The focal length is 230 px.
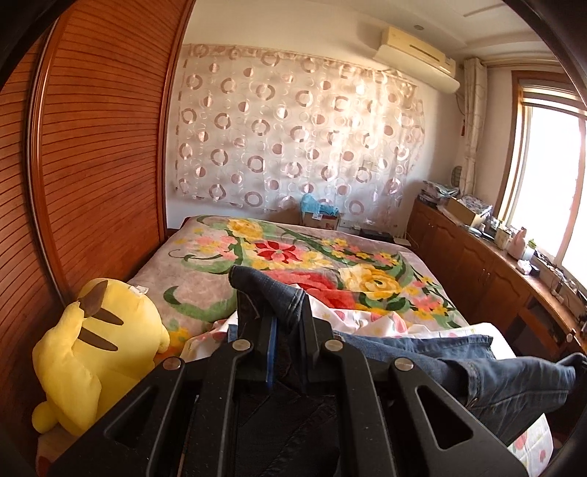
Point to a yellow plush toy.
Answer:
[95, 352]

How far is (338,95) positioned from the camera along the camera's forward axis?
1491 mm

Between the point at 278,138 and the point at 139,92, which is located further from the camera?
the point at 278,138

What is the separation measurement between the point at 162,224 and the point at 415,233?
80.40 inches

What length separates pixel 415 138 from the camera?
163.8cm

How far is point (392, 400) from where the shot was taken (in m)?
0.057

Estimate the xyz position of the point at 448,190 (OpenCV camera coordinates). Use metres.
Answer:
(1.421, -0.512, 1.615)

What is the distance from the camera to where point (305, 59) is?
4.376 feet

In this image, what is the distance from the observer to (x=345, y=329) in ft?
2.108

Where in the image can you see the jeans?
(495, 371)

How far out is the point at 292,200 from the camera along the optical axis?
1888 mm

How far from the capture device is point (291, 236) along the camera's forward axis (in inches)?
47.92

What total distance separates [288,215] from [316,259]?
0.939 metres

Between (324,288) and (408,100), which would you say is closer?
(324,288)

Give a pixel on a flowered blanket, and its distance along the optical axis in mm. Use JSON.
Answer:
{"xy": [286, 252], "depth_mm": 1073}

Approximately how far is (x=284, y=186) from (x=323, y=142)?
1.590 ft

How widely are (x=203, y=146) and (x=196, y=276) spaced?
133.1cm

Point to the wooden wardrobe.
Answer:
(91, 165)

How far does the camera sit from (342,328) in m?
0.641

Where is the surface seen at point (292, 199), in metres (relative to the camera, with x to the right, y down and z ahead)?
(0.038, -0.415, 1.884)
